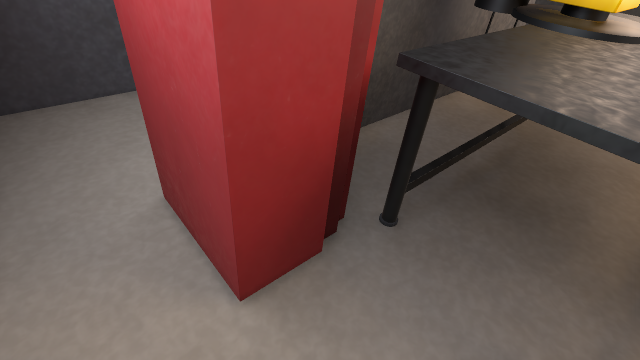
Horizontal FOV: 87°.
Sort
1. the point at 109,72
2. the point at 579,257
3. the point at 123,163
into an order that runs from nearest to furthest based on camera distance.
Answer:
the point at 579,257, the point at 123,163, the point at 109,72

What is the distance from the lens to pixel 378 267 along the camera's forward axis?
1516mm

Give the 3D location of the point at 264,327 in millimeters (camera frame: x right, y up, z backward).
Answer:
(-206, -548, -1249)

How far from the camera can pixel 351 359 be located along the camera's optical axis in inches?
46.65

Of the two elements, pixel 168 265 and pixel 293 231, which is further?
pixel 168 265

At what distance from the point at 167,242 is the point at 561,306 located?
1.746m

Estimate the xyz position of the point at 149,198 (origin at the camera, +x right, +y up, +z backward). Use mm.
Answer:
(-882, -96, -1737)

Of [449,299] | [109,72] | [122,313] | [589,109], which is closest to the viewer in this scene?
[589,109]

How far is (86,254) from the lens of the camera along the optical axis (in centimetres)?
143.3

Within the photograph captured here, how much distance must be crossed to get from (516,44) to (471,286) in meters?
1.100

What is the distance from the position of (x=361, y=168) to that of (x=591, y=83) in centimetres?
120.3

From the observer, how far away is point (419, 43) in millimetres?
2487

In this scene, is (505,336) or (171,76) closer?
(171,76)

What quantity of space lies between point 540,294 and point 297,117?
4.372ft

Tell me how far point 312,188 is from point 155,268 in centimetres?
76.1

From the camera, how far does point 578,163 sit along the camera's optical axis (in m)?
2.412

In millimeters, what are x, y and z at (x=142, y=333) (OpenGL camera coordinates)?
(-630, -545, -1192)

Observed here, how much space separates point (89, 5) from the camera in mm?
2240

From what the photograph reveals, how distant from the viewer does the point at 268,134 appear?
3.157 ft

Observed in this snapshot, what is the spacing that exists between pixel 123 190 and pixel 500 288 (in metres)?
1.901

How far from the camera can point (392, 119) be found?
270.5 centimetres

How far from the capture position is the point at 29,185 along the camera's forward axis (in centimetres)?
173.5

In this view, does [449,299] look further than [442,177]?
No
